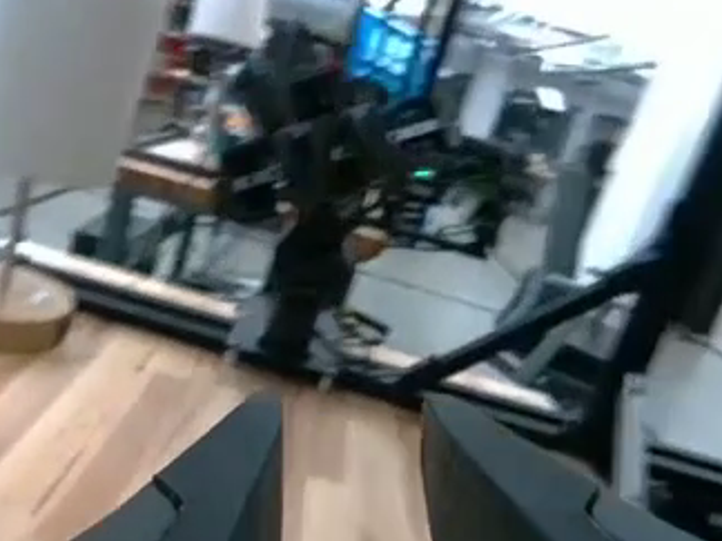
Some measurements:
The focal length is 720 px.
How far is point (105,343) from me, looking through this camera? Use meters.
0.71 m.
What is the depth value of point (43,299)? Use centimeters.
68 cm.
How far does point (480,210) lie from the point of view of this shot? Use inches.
93 in.
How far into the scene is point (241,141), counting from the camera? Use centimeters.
60 cm.
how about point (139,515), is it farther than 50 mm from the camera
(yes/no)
Yes.
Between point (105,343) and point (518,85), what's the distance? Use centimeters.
366 cm.
